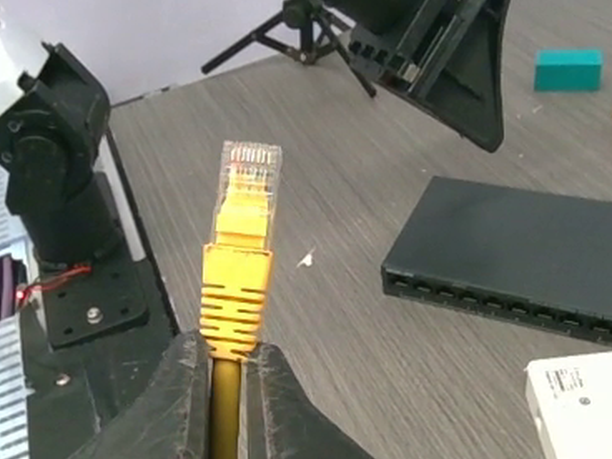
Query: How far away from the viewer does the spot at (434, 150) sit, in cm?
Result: 58.4 cm or so.
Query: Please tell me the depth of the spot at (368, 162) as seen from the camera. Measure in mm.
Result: 587 mm, roughly.
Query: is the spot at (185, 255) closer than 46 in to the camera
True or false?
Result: true
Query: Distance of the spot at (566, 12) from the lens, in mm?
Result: 732 mm, roughly.
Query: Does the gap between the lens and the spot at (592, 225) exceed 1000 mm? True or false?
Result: false
